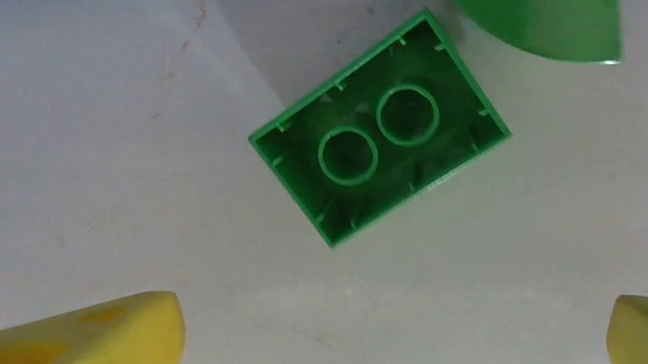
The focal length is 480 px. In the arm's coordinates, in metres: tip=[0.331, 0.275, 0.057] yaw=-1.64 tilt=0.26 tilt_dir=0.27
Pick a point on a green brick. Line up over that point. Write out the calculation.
Green brick: at (380, 131)
Going straight down, the gripper lands at: (410, 236)
Offset right in the image ≈ -0.005 m
Offset up in the image ≈ 0.034 m
Image right, in the arm's axes = (cos(yaw), sin(yaw)) = (cos(-1.64), sin(-1.64)) = (-0.069, -0.998)
Image up, in the arm's axes = (-sin(yaw), cos(yaw)) = (0.998, -0.069)
Move = offset right × image right + offset up × image up = -0.005 × (-0.069, -0.998) + 0.034 × (0.998, -0.069) = (0.034, 0.003) m
Target = tip + move = (0.331, 0.275) + (0.034, 0.003) = (0.365, 0.278) m
Distance to move = √(0.034² + 0.003²) = 0.034 m
Lined up before the move (within 0.02 m)? 0.034 ≥ 0.02, so no
